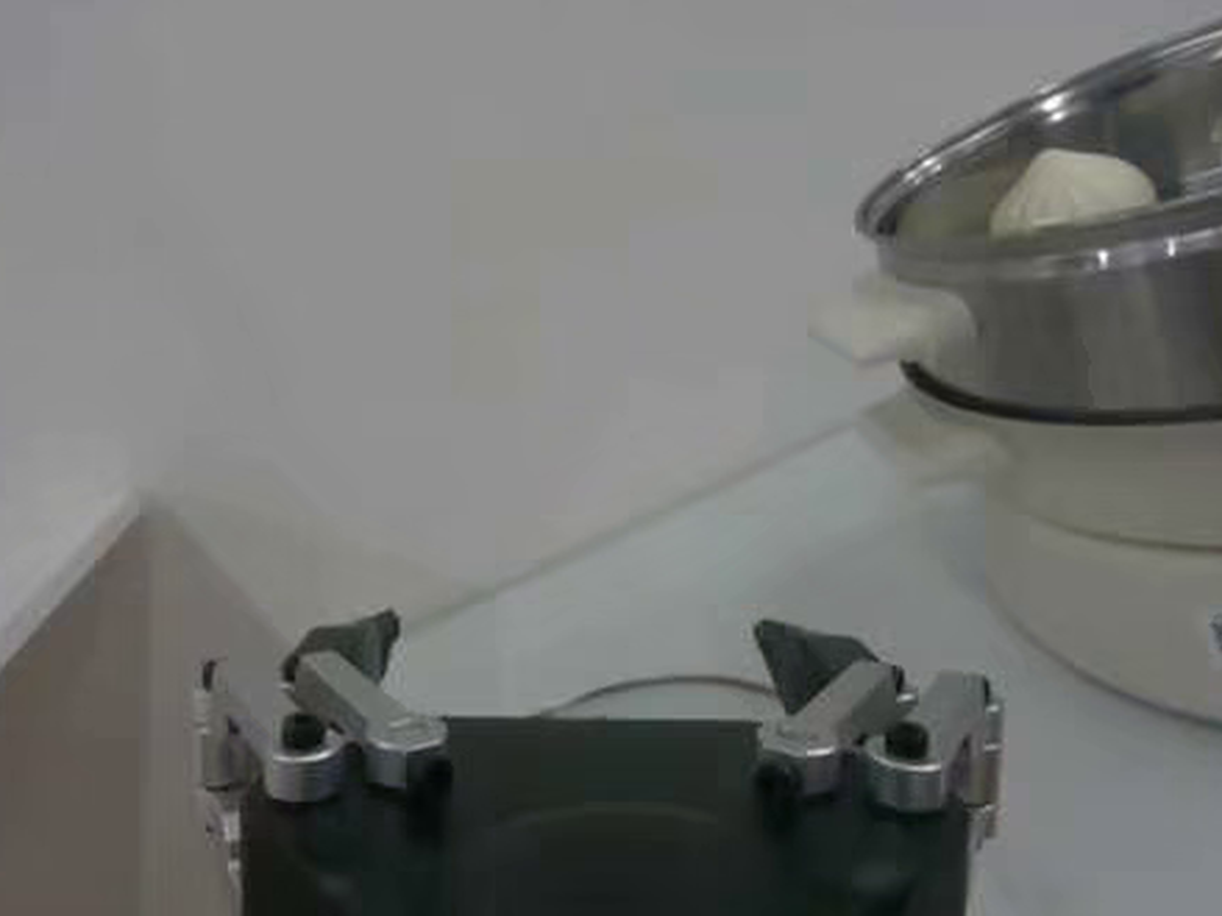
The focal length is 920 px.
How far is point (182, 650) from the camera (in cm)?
75.4
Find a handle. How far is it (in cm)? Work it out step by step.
Location: (894, 318)
Endpoints: (814, 318), (972, 318)
Size in the image = 972 - 814 = 158 px
True size ~ 6.7 cm
Depth = focal length * true size / size in the image = 920 * 6.7 / 158 = 39.0 cm
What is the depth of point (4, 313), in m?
0.670
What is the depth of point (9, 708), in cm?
75.5
